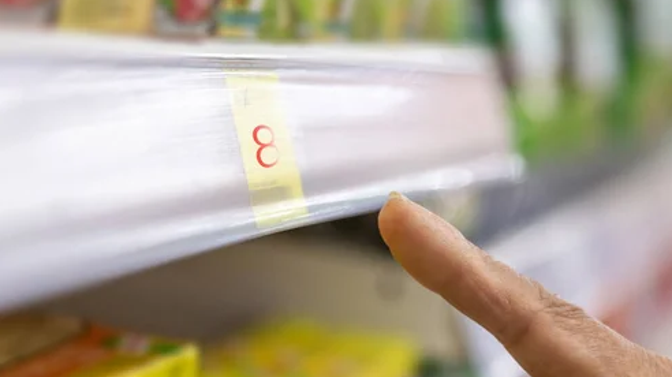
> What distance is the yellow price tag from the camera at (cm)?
38.2 cm
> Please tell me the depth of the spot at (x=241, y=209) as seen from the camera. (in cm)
36.5 cm
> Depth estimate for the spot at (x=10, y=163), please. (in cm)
31.3 cm
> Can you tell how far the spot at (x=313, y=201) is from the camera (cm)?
39.2 cm
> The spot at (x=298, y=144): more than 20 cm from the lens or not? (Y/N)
Y
